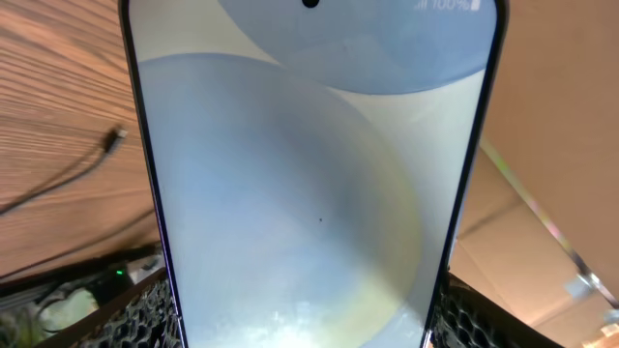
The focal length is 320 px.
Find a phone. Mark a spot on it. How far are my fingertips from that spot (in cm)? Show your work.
Where the fingertips would meet: at (307, 285), depth ~ 9.5 cm
Phone: at (312, 98), depth ~ 6.9 cm
Forward = object depth - fingertip depth = 6.9 - 9.5 = -2.6 cm
Right of the fingertips ~ 0.1 cm
Down from the fingertips ~ -5.0 cm
Straight-line distance = sqrt(forward**2 + right**2 + down**2) = sqrt((-2.6)**2 + 0.1**2 + (-5.0)**2) = 5.6 cm
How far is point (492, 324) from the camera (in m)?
0.07
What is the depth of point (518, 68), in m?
0.52
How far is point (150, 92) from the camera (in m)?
0.07
